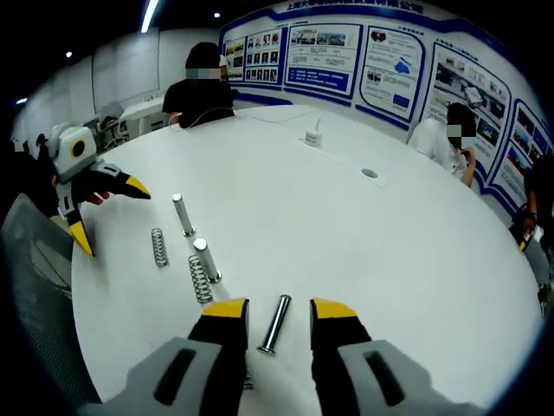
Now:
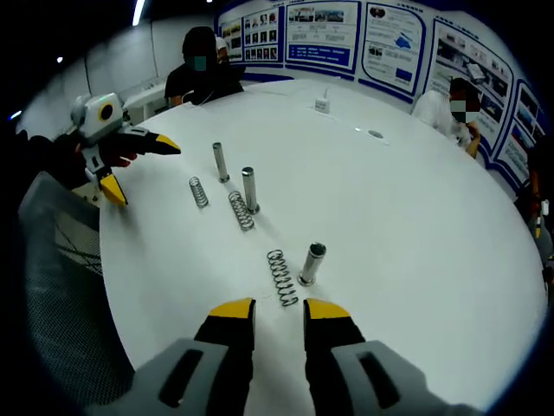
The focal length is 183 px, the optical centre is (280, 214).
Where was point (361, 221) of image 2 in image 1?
[339, 295]
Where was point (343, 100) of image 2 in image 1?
[337, 131]
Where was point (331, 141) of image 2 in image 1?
[317, 185]
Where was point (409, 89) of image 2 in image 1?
[406, 116]
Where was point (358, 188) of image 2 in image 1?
[342, 250]
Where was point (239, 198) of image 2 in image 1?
[198, 264]
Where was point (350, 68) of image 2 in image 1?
[347, 93]
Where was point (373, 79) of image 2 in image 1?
[370, 105]
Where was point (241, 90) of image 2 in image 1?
[232, 115]
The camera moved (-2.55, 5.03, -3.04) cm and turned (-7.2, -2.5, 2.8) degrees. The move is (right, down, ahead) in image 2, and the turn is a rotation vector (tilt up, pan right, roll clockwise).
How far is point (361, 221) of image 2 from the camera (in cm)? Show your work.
Match in image 1: (339, 295)
Lens distortion: too large to triangulate
Estimated depth: about 20.5 cm
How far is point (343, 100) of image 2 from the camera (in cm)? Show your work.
Match in image 1: (337, 131)
Lens distortion: too large to triangulate
Estimated depth: about 57.4 cm
